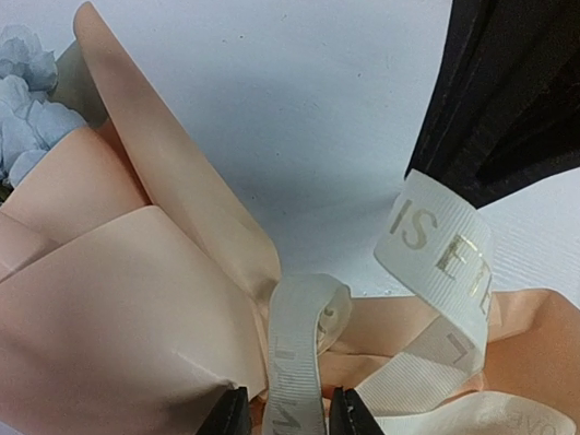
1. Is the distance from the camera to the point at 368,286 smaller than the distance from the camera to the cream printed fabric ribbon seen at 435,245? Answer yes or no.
no
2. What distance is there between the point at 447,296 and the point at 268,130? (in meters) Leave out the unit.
0.172
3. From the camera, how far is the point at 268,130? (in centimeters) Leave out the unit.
22.4
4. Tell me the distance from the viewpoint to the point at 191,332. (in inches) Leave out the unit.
3.9
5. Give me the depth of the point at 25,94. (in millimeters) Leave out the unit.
143
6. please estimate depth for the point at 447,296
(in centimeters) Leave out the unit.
7.4
